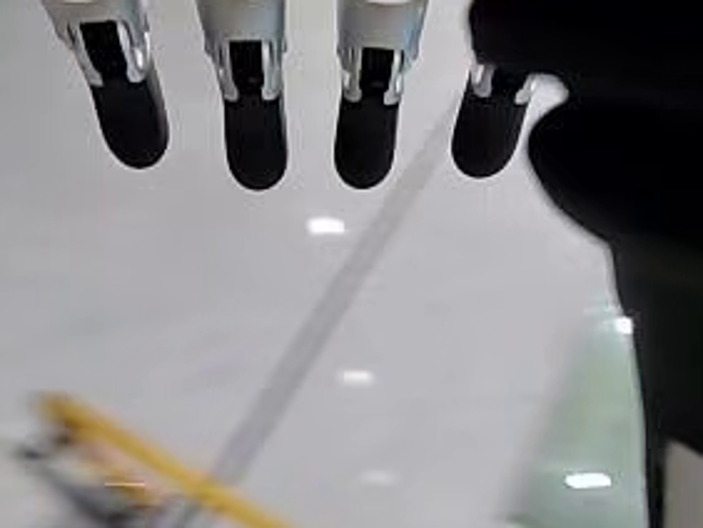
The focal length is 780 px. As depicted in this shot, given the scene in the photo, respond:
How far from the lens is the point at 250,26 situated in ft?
0.493

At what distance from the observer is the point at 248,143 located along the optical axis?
20.1 cm

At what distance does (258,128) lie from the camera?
178 millimetres

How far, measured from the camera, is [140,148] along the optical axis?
0.189 metres

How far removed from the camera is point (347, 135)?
7.15 inches

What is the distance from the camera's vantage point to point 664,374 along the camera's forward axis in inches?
5.21

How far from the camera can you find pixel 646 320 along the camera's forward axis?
0.129 meters

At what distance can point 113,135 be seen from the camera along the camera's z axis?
0.187 meters

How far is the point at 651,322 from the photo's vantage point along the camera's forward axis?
0.418 feet
